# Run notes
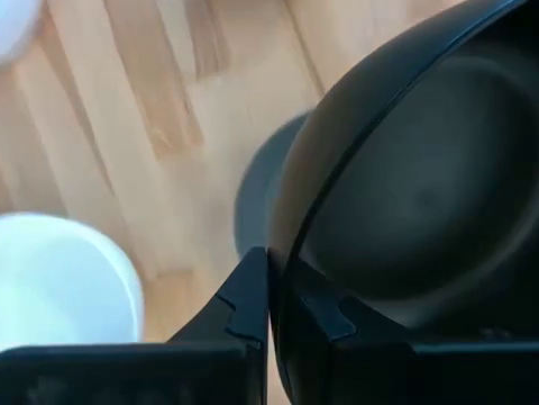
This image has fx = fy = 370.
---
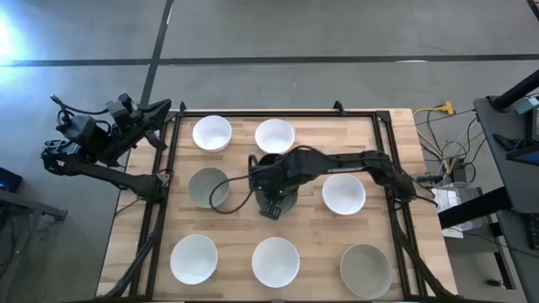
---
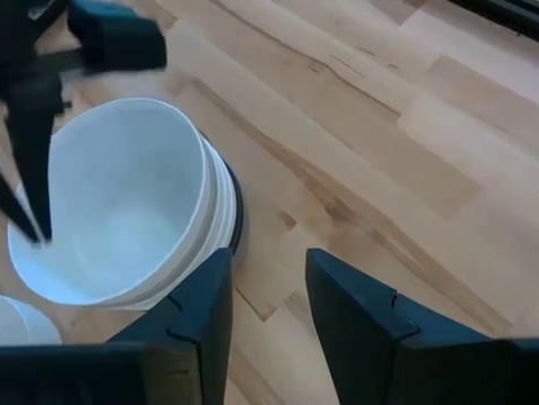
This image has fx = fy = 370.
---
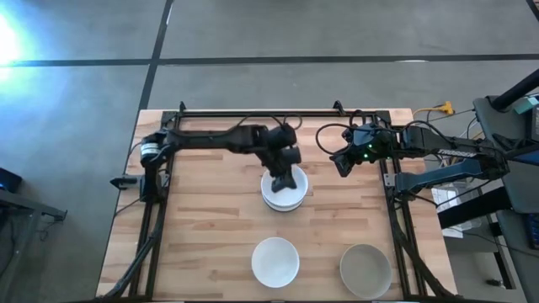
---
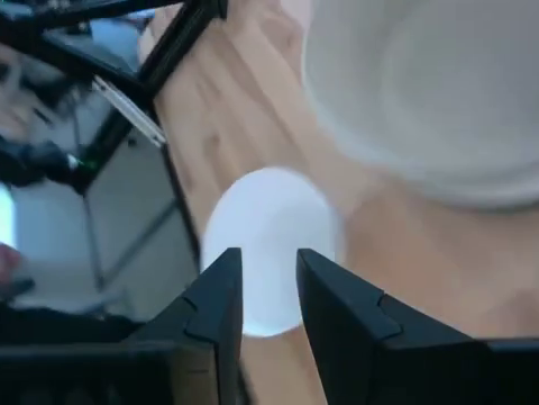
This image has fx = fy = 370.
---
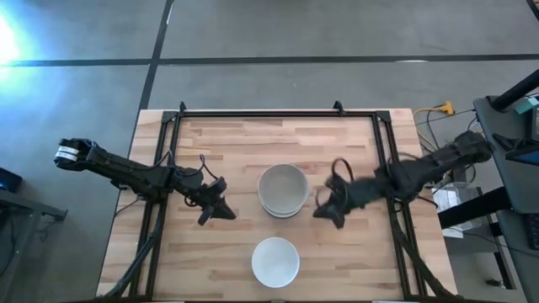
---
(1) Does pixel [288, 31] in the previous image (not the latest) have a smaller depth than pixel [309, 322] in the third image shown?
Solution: no
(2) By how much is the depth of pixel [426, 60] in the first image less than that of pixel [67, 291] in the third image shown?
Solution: 0.190 metres
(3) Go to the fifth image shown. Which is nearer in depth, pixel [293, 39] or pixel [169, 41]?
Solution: pixel [293, 39]
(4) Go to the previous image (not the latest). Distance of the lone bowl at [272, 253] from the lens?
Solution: 0.409 metres
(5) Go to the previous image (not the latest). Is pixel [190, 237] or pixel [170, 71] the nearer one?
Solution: pixel [190, 237]
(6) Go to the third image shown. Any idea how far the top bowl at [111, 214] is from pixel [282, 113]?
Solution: 0.206 metres
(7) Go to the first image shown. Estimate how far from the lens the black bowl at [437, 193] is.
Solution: 0.141 metres
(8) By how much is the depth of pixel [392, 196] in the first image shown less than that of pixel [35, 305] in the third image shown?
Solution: 0.274 metres
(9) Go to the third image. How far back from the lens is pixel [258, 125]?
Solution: 0.405 metres
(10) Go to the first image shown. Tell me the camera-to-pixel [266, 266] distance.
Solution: 0.091 metres
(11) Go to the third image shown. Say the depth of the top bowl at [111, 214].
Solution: 0.319 metres
